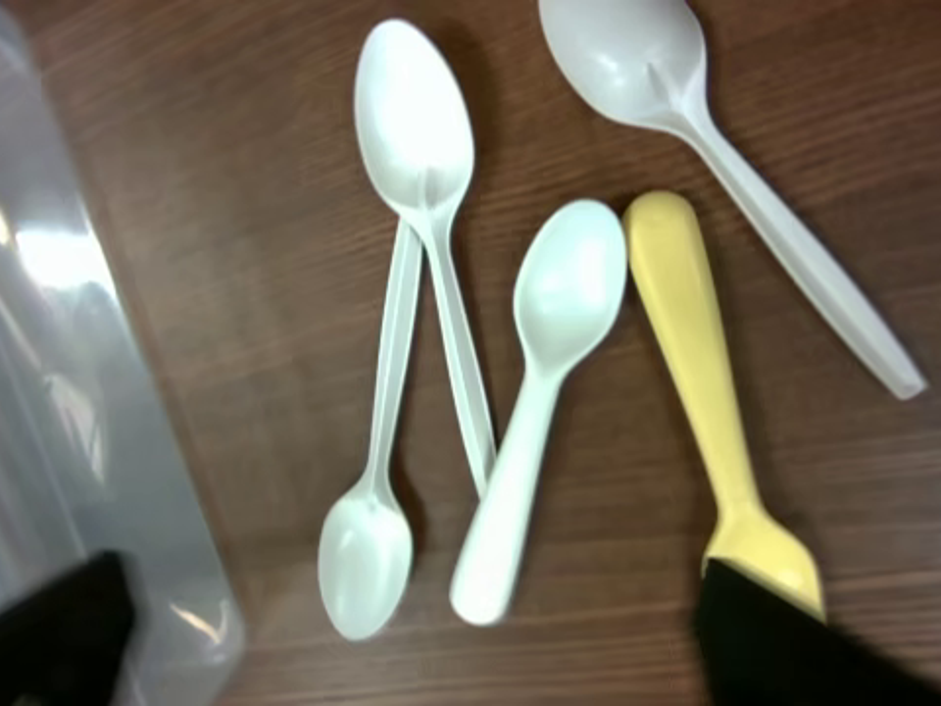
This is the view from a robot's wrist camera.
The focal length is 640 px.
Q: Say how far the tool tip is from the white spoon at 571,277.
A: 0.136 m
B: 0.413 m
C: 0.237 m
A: A
